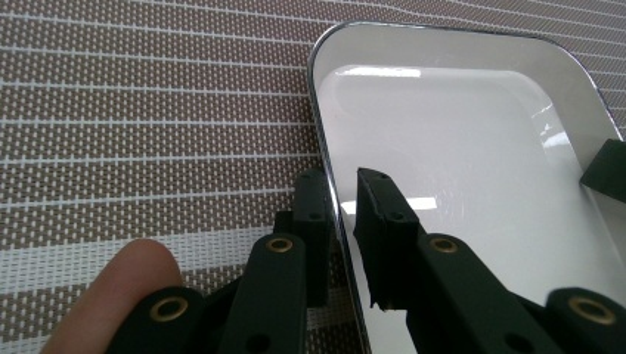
The direct distance between point (270, 37) and the tray at (456, 133) works out to 92mm.
The tray at (456, 133) is more remote from the camera than point (39, 65) by 42mm.
Looking at point (270, 37) and point (166, 103), the one further back is point (270, 37).
Ranking point (197, 198) and point (508, 65) by depth, the farther comes out as point (508, 65).
Measured from the camera, the farther of point (154, 204) and point (223, 36) is point (223, 36).
A straight line from point (166, 103) to point (39, 65) would be 39mm long.
